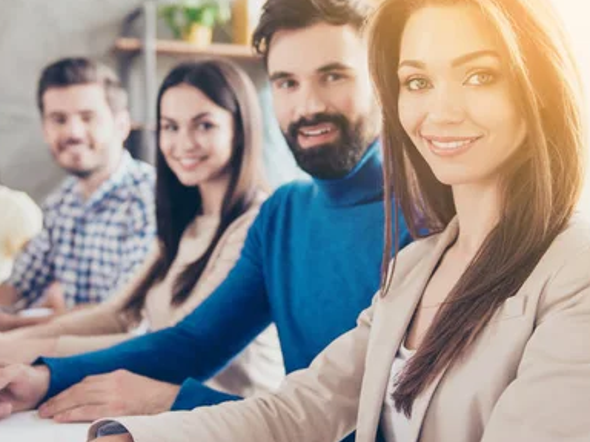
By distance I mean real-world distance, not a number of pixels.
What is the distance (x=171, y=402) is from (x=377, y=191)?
20.2 inches

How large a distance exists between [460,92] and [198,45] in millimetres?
3522

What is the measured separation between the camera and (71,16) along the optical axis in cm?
436

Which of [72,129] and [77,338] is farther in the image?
[72,129]

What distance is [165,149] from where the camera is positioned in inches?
79.6

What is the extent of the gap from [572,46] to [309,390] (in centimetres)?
54

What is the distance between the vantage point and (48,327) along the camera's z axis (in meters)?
2.02

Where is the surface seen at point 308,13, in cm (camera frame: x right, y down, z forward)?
(2, -37, 144)

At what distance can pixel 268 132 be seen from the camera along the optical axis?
4640 millimetres

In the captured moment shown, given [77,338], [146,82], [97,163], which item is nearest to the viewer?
[77,338]

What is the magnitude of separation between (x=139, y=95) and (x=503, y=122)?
3.76 m

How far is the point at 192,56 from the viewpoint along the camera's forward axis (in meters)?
4.44

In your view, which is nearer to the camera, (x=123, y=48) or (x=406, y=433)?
(x=406, y=433)

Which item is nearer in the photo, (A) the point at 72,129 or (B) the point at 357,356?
(B) the point at 357,356

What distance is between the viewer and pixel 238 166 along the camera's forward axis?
1.94 m

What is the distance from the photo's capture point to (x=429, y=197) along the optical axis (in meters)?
1.09

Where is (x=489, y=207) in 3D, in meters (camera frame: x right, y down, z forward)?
(0.23, -0.02, 0.98)

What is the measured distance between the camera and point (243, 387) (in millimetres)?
1778

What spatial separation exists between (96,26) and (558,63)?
390 centimetres

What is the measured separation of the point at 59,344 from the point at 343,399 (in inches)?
32.9

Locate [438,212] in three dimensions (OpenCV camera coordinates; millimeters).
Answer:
(194, -11, 1098)

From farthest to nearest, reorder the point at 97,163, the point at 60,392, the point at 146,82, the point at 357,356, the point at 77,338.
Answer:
the point at 146,82
the point at 97,163
the point at 77,338
the point at 60,392
the point at 357,356

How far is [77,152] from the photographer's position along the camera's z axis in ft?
10.5
